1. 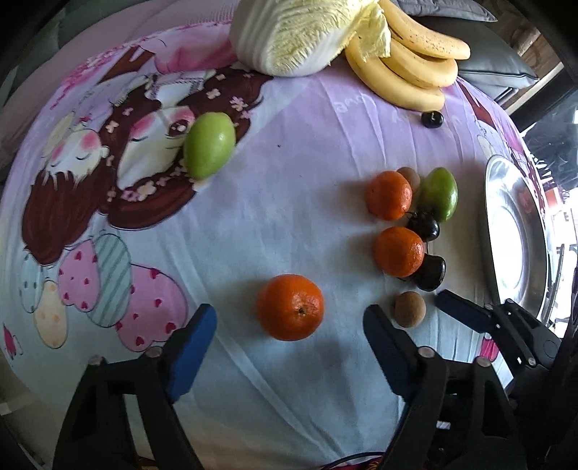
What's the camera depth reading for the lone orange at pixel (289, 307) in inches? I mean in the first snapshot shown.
4.5 in
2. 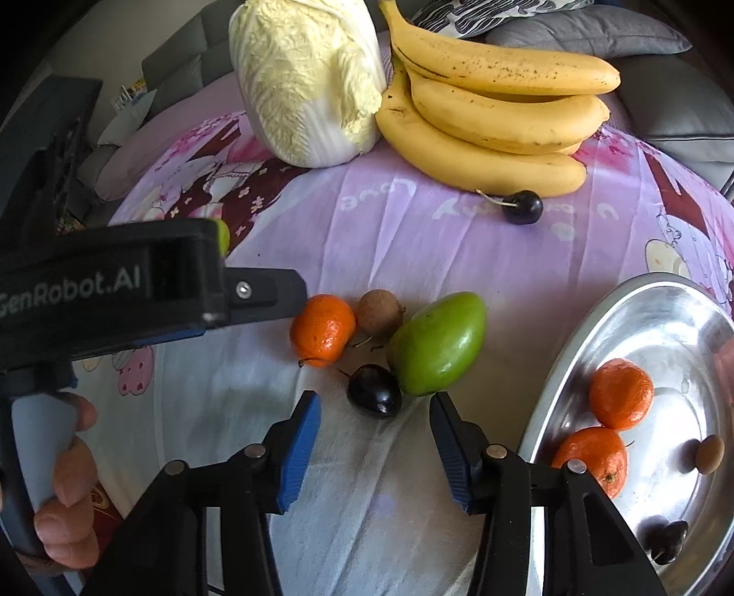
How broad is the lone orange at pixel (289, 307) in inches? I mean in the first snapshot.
1.5 in
